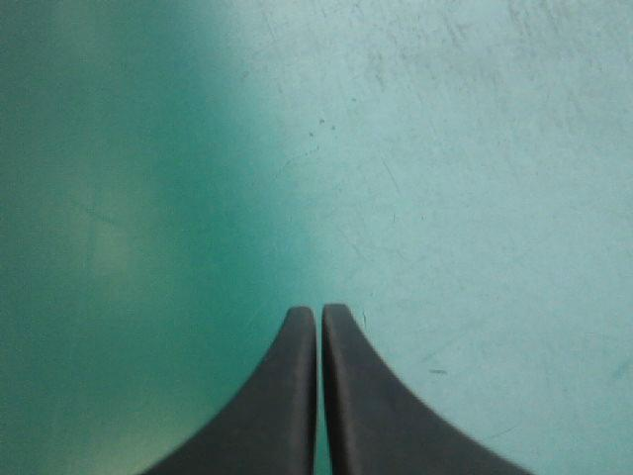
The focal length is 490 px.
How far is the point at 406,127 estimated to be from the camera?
1.089 feet

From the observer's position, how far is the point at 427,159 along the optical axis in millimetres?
321

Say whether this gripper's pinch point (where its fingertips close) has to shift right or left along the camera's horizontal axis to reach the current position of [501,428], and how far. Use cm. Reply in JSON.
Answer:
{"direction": "right", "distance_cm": 9.6}

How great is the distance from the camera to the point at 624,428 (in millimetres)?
247

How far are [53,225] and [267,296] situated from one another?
0.158 m

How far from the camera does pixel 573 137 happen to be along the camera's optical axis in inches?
12.40

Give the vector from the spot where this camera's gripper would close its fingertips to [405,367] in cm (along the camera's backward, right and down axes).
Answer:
(-15.1, 4.9, 5.4)

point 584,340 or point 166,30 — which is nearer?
point 584,340

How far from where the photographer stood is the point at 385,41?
0.363 meters

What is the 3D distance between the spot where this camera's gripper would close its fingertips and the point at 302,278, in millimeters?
179

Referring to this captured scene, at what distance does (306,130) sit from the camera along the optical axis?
341 mm

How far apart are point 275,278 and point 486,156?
0.156 meters

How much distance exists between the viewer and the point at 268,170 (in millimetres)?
331

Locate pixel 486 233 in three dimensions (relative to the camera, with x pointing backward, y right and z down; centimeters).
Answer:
(-29.6, 10.5, 1.2)

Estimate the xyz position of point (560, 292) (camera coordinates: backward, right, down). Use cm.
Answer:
(-27.8, 13.9, 4.5)

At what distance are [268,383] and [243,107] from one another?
294 millimetres

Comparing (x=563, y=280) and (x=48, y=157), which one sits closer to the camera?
(x=563, y=280)

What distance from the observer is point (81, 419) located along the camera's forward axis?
0.922 ft

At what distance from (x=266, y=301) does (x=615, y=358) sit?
192 mm

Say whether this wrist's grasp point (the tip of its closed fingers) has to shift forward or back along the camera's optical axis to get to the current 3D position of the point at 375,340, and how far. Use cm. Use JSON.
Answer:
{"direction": "forward", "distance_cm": 15.8}

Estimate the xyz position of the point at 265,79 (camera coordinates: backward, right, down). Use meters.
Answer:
(-0.361, -0.035, -0.099)

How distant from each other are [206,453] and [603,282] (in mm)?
278

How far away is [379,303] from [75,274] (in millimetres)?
194

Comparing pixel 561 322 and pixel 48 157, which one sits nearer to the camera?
pixel 561 322

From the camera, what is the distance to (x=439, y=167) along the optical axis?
31.7 centimetres
